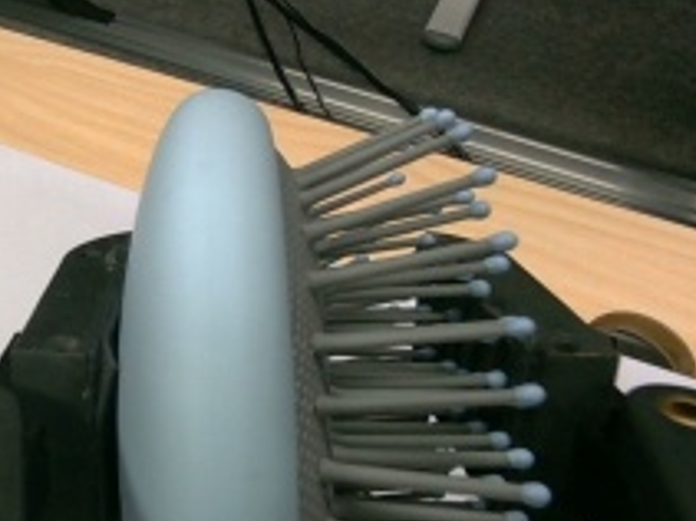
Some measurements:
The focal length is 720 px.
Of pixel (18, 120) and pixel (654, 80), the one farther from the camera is pixel (654, 80).
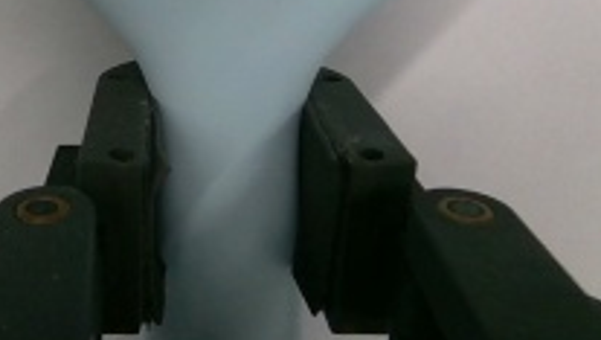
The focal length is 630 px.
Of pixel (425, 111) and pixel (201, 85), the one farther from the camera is pixel (425, 111).
